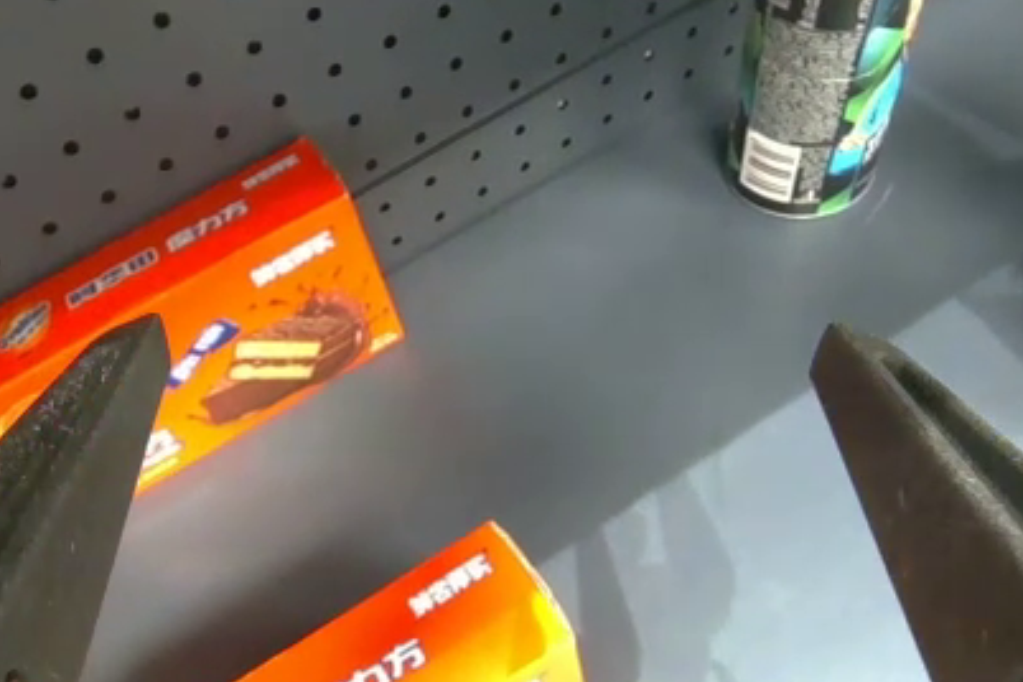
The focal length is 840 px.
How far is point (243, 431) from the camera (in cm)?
38.2
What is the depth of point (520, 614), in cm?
21.2
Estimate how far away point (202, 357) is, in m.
0.335
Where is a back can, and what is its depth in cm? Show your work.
Pixel: (828, 54)
Endpoints: (743, 43), (901, 81)
Size in the image = sqrt((901 - 743)^2 + (81 - 43)^2) = 163 px
Actual size: about 6.3 cm
Distance from the camera = focal length * actual size / size in the image = 840 * 6.3 / 163 = 32.5 cm
